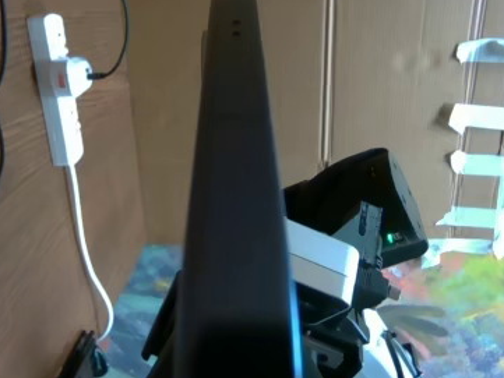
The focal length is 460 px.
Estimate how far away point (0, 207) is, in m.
0.513
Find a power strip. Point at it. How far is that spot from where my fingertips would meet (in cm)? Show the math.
Where the fingertips would meet: at (238, 318), depth ≈ 9.5 cm
Power strip: at (63, 71), depth ≈ 58.0 cm
Forward = object depth − fingertip depth = 58.0 − 9.5 = 48.5 cm
Right of the fingertips ≈ -22.9 cm
Down from the fingertips ≈ -14.5 cm
Straight-line distance = √(forward² + right² + down²) = √(48.5² + (-22.9)² + (-14.5)²) = 55.6 cm
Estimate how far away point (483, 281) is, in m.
1.153
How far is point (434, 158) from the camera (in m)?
1.035
